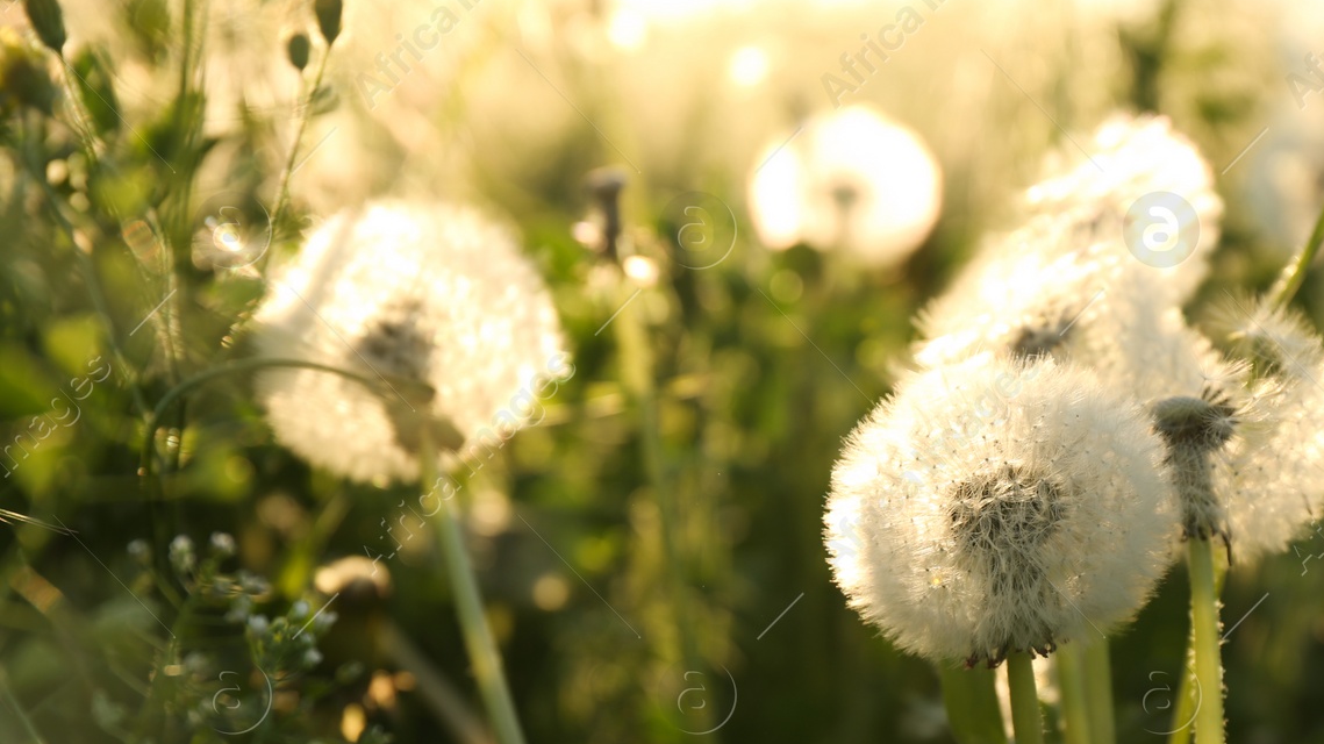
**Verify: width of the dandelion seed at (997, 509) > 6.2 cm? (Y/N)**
N.

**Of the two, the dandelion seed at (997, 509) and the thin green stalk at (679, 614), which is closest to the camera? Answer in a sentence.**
Of the dandelion seed at (997, 509) and the thin green stalk at (679, 614), the lower depth value goes to the dandelion seed.

